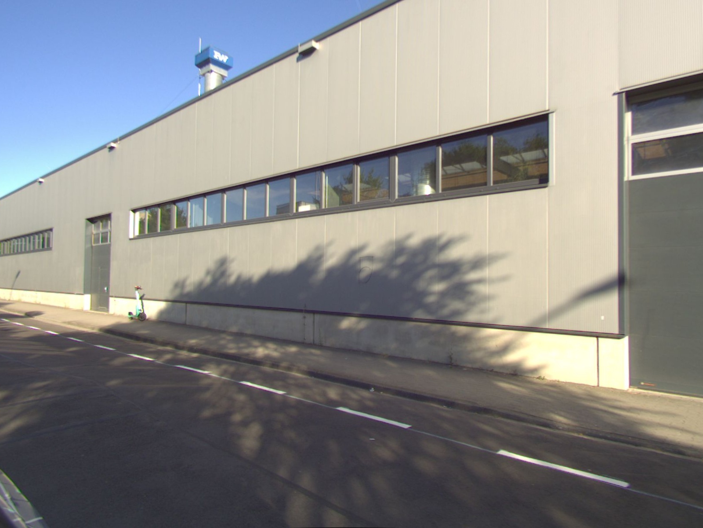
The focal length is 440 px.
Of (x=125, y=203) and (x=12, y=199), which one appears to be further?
(x=12, y=199)

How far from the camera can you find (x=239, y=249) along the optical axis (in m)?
12.5

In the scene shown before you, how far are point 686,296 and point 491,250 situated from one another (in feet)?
9.03

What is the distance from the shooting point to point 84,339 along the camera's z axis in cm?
1024

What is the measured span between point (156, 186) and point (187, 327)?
5900mm

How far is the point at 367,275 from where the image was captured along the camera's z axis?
371 inches

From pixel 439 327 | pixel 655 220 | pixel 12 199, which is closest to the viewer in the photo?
pixel 655 220

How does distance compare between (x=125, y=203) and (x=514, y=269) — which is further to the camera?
(x=125, y=203)

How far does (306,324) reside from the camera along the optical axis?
1064 cm

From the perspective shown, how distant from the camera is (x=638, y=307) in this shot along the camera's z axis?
648 centimetres

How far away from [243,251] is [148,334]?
3.34 metres

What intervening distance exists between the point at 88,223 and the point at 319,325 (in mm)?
16163

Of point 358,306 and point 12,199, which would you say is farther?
point 12,199

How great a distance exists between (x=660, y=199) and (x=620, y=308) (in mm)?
1616

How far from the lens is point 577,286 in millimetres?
6765

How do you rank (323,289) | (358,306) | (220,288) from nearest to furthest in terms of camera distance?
(358,306) < (323,289) < (220,288)

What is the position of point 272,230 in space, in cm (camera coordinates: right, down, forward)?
(-209, -87, 1157)

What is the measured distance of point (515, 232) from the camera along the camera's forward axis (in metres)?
7.40

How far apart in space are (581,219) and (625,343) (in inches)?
73.7

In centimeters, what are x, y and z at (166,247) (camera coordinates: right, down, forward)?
(-647, -57, 1528)

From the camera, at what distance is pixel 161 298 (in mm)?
15435

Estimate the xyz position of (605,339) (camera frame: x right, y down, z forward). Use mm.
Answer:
(3729, 1083, 6498)

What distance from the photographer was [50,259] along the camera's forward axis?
24.0m
